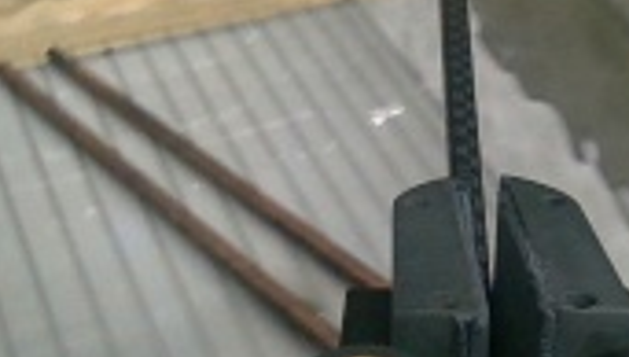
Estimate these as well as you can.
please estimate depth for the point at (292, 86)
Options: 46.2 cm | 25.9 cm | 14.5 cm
25.9 cm
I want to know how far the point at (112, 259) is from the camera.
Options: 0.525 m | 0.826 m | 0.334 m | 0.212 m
0.212 m
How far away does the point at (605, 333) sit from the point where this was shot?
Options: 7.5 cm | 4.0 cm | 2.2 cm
7.5 cm
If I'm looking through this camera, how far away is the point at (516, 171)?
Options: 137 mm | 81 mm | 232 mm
232 mm
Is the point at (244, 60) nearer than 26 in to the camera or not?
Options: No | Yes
Yes
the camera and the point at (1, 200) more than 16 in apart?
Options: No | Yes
No
